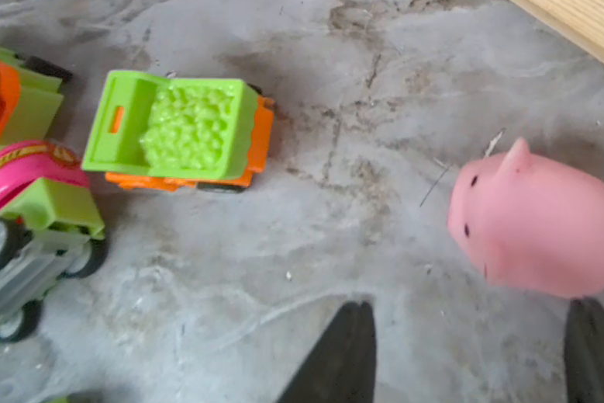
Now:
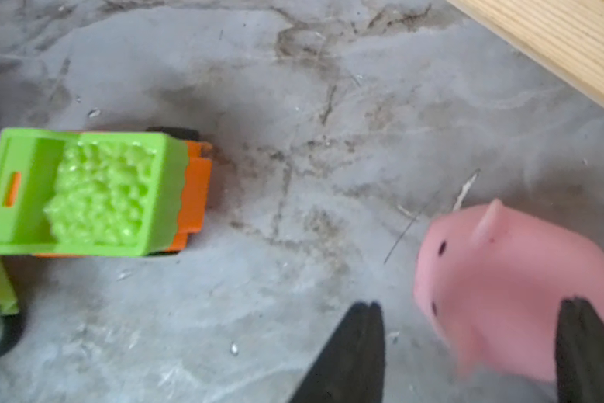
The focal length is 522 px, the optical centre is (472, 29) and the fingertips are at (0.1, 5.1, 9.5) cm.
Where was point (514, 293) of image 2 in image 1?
[536, 223]
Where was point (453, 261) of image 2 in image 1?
[483, 190]
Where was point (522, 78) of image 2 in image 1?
[544, 51]
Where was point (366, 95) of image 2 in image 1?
[406, 64]
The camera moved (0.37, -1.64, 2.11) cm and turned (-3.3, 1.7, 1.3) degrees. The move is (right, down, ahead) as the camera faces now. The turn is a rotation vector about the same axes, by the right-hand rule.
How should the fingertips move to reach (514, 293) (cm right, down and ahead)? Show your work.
Same point in image 1: (536, 223)
Lens distortion: small
With the camera's turn undone = (536, 223) rotated by (3.3, -1.7, -1.3) degrees = (523, 188)
Parallax in y = 188 - 293 = -105 px
Pixels from centre = 188 - 29 = 159 px
Depth = (focal length × move down - pixels from centre × move ahead) / parallax = (522 × (-1.64) - 159 × 2.11) / (-105) = (-856.08 - 335.49) / (-105) = -1191.57 / (-105) = 11.3 cm
Right of the camera ≈ 0.9 cm
Down from the camera ≈ 5.3 cm
Offset = (right, down, depth) - fingertips = (0.9, 5.3, 11.3) - (0.1, 5.1, 9.5) = (0.8, 0.2, 1.8) cm
Between the fingers? maybe
